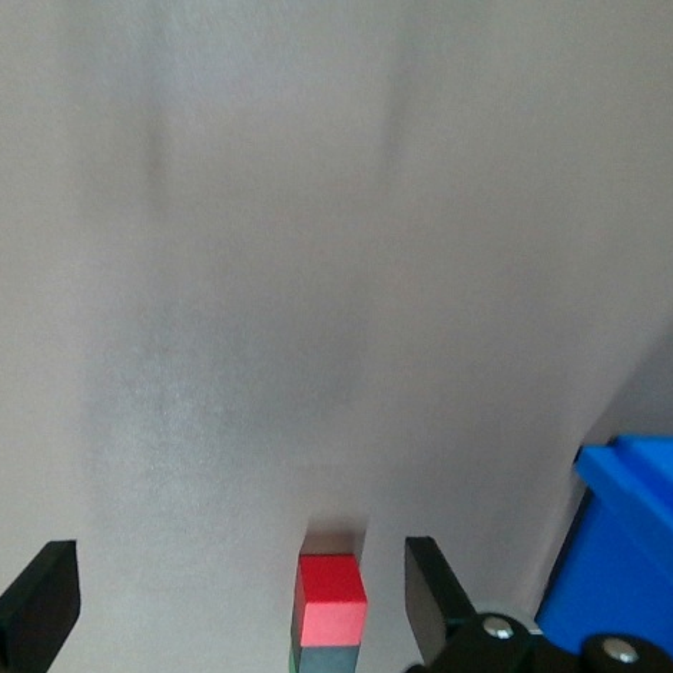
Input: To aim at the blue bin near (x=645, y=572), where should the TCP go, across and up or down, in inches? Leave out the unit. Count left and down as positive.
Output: -7.8, 2.7
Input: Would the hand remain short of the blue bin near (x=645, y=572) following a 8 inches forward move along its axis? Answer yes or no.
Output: No
